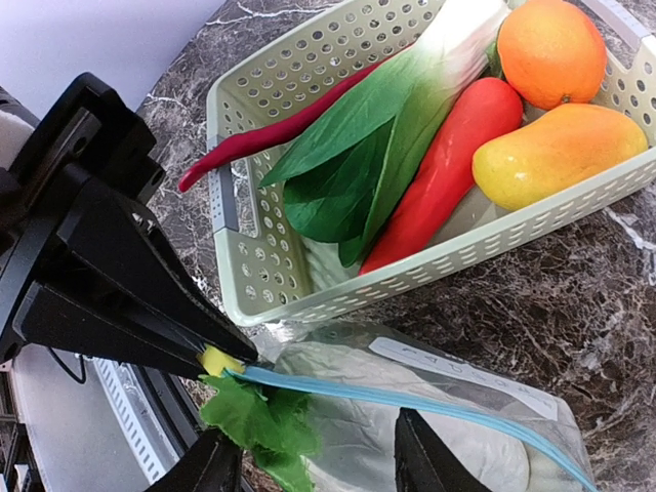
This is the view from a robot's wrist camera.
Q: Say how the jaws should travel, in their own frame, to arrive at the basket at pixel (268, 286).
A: left: 33 mm, down: 32 mm, forward: 128 mm
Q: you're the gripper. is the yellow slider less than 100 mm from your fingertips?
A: yes
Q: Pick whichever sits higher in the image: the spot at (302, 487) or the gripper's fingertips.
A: the gripper's fingertips
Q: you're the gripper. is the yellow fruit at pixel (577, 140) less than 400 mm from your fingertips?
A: yes
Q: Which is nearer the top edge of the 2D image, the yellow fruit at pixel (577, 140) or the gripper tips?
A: the yellow fruit at pixel (577, 140)
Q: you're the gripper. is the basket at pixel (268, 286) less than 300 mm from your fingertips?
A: yes
